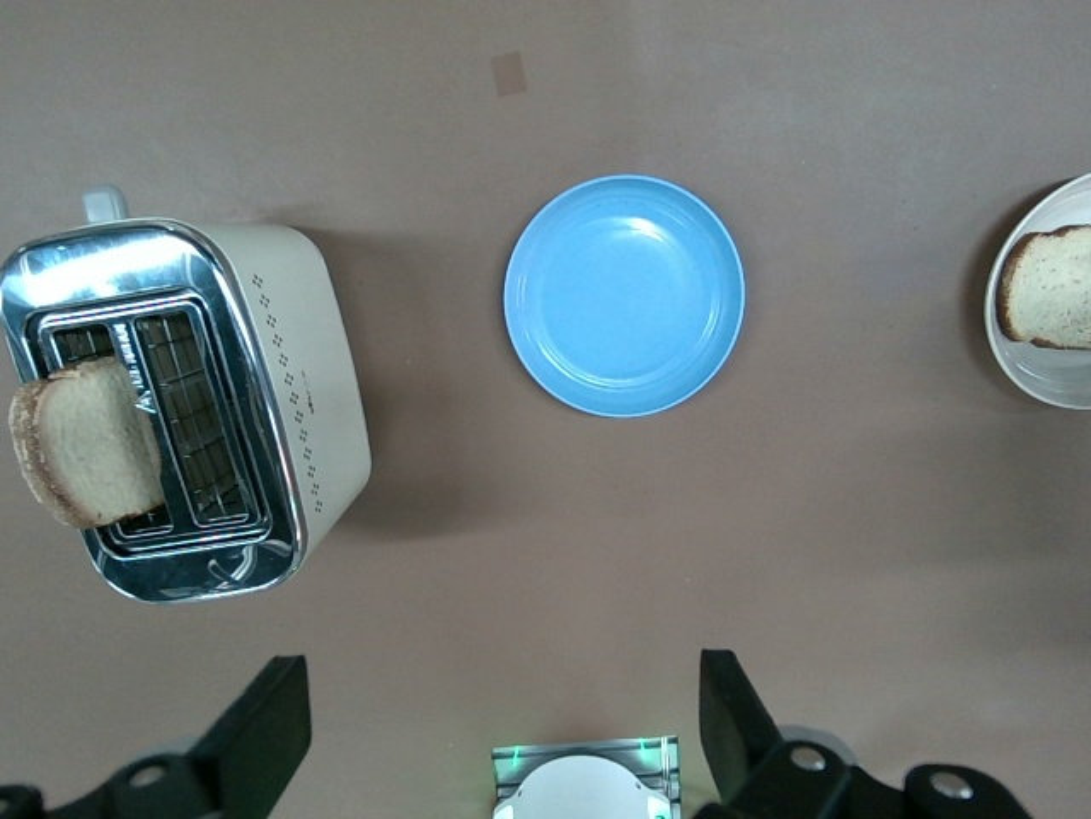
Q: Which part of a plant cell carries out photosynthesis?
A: The chloroplast
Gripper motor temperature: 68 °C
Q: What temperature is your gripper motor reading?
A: My gripper motor is reading 68 °C.
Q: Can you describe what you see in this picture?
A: A toaster with a slice of bread in one slot sits on a brownish surface with an empty blue plate, and another slice of bread rests on a white plate at the right.
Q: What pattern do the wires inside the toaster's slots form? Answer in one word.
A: Grid
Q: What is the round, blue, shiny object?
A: It is a plate.
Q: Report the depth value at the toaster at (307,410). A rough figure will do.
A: Somewhere near 0.46 m.
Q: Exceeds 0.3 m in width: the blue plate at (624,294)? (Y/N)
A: N
